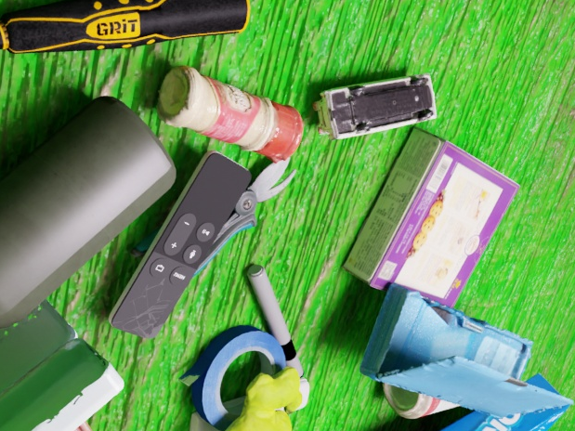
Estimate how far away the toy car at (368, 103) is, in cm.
68.1
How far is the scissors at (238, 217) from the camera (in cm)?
64.4
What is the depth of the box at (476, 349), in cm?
81.3
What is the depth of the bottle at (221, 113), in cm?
59.3
